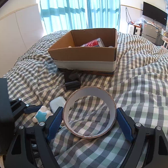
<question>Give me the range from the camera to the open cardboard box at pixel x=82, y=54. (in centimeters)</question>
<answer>21.0 cm.</answer>
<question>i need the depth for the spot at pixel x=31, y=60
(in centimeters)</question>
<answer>26.8 cm.</answer>
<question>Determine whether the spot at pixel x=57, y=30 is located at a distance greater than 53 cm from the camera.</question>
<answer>Yes.</answer>
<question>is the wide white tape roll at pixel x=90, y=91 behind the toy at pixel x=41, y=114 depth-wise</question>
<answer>No.</answer>
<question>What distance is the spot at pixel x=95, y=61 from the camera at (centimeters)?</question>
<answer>21.5 cm.</answer>
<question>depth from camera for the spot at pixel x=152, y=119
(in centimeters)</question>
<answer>7.0 cm.</answer>
